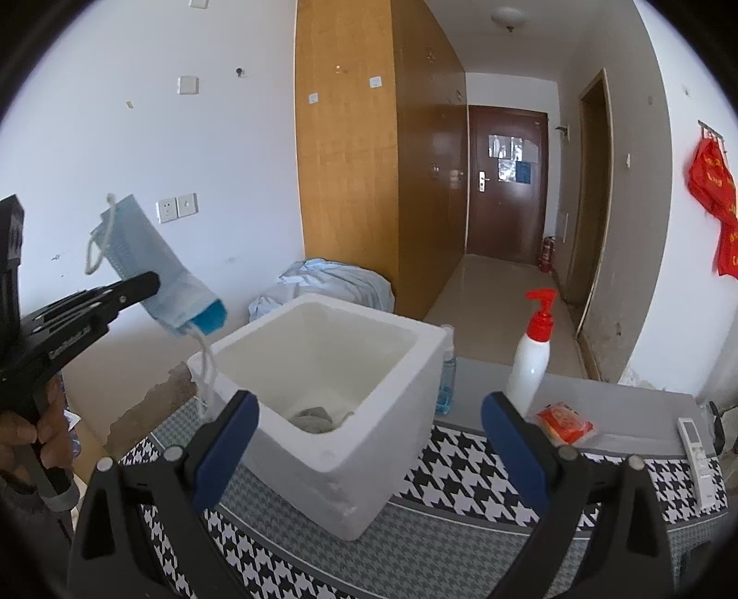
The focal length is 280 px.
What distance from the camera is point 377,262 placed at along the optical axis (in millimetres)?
1454

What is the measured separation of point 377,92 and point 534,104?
9.177ft

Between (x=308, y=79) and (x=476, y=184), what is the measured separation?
2678 mm

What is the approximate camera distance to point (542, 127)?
238.6 cm

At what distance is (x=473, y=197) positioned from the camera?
3237 millimetres

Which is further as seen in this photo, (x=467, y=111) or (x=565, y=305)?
(x=467, y=111)

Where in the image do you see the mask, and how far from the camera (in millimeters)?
(157, 257), 170 millimeters

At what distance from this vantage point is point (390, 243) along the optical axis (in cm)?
137.1

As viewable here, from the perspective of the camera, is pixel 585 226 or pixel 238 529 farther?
pixel 585 226

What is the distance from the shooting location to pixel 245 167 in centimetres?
108.4

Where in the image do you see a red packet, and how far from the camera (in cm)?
(562, 422), 29.3 cm

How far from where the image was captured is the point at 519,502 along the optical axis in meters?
0.227

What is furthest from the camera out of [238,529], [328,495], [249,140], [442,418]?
[249,140]

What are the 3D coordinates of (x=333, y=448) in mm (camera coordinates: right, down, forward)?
(-20, 76, 147)

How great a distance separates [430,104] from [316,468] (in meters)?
1.985

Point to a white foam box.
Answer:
(415, 349)

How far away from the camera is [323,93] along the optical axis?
111.6cm

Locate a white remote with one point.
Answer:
(694,444)

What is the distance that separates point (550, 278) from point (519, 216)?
0.885 metres

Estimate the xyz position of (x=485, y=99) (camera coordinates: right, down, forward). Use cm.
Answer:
(143.8, -267.1, 254.0)

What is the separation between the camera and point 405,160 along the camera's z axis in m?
1.235
